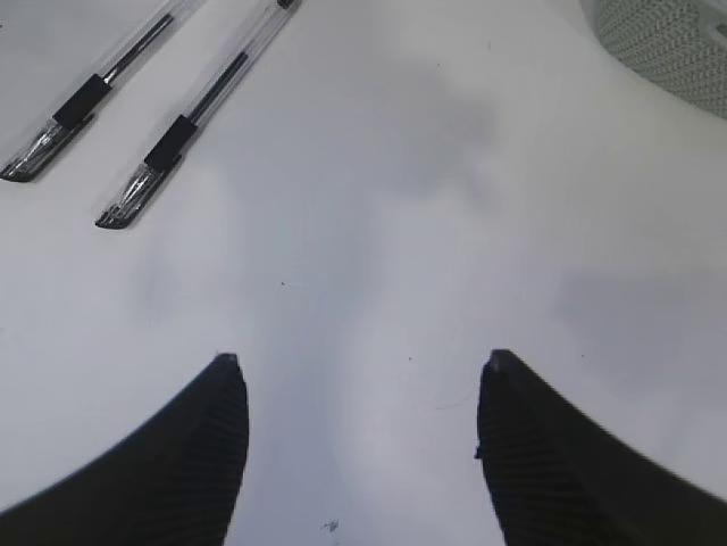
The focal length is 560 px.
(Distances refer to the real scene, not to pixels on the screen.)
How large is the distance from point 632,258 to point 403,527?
0.602 feet

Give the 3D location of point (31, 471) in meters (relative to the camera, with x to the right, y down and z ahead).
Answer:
(-0.168, 0.110, 0.281)

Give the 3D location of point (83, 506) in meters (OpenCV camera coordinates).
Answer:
(-0.034, 0.030, 0.067)

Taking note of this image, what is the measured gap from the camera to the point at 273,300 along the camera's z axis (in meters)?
0.286

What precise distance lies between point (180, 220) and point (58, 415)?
0.115 meters

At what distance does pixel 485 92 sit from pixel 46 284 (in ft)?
0.798

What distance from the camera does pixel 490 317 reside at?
291 mm

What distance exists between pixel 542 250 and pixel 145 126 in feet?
0.698

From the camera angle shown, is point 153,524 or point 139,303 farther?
point 139,303

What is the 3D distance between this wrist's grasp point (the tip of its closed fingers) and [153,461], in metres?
0.052

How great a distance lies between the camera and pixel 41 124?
0.917 feet

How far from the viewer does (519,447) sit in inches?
3.69

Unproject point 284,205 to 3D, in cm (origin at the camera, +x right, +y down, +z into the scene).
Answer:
(-4.2, -2.4, 28.6)

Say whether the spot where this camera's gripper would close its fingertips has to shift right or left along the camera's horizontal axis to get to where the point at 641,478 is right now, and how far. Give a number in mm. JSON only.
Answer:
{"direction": "right", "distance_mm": 37}

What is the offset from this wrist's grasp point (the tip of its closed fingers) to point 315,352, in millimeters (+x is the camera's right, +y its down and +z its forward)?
(-25, 26, 166)

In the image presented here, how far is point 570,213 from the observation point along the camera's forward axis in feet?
0.960

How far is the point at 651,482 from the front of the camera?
0.071 meters

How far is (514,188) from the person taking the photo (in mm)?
291

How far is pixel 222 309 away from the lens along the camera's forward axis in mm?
285

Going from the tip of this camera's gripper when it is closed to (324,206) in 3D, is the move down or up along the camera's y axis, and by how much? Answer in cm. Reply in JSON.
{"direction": "up", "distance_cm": 4.9}

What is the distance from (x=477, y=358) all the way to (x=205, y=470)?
219mm

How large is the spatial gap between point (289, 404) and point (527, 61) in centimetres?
21.5

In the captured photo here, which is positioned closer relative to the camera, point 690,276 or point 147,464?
point 147,464

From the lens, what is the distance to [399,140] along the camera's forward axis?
0.288 m
